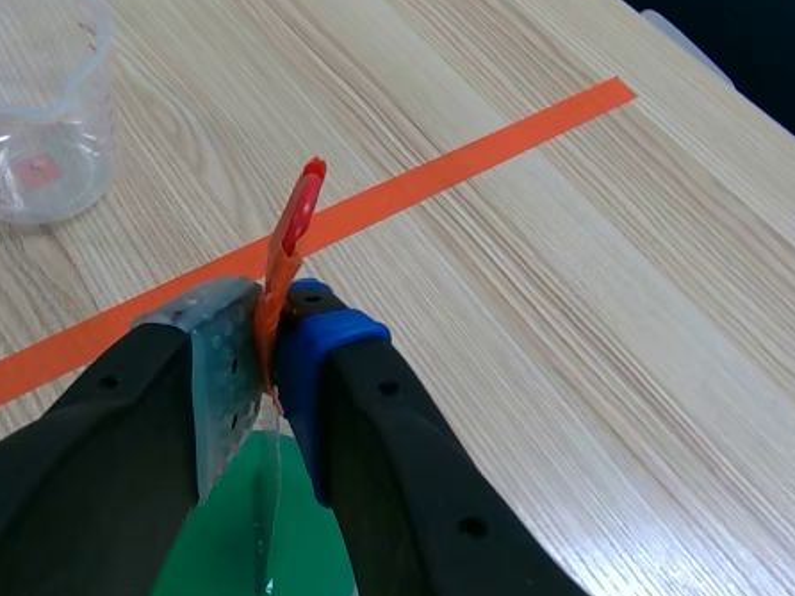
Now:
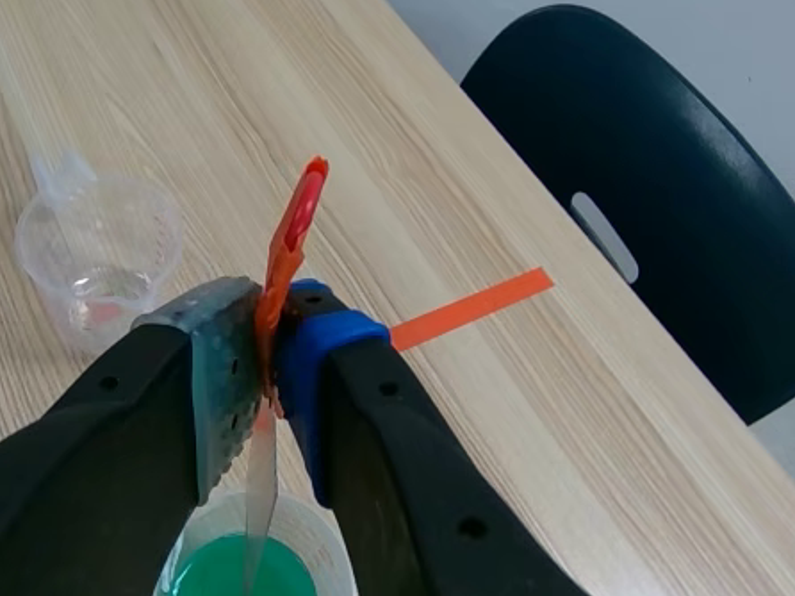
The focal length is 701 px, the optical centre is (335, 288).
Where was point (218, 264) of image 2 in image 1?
[185, 105]
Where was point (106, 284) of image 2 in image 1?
[38, 143]
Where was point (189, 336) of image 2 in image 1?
on the gripper
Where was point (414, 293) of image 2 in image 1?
[453, 120]
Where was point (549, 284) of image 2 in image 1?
[631, 96]
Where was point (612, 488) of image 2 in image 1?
[761, 337]
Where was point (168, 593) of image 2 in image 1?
hidden
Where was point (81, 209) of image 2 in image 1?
out of view
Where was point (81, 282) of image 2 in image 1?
[2, 140]
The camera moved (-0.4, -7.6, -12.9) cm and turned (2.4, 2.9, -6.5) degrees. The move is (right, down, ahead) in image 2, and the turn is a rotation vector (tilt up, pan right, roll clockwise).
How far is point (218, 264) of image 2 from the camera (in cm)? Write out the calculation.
In image 1: (185, 105)
Lens distortion: small
Corrected for the turn = (185, 105) rotated by (-2.4, -2.9, 6.5) degrees = (169, 116)
Shift in y = 116 - 264 = -148 px
Pixels from centre = 116 - 288 = -172 px
Depth = (focal length × move down - pixels from centre × move ahead) / shift = (701 × (-7.6) - (-172) × (-12.9)) / (-148) = (-5327.6 - 2218.8) / (-148) = -7546.4 / (-148) = 51.0 cm
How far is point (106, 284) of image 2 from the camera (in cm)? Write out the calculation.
In image 1: (38, 143)
Lens distortion: small
Corrected for the turn = (38, 143) rotated by (-2.4, -2.9, 6.5) degrees = (15, 135)
Shift in y = 135 - 284 = -149 px
Pixels from centre = 135 - 288 = -153 px
Depth = (focal length × move down - pixels from centre × move ahead) / shift = (701 × (-7.6) - (-153) × (-12.9)) / (-149) = (-5327.6 - 1973.7) / (-149) = -7301.3 / (-149) = 49.0 cm
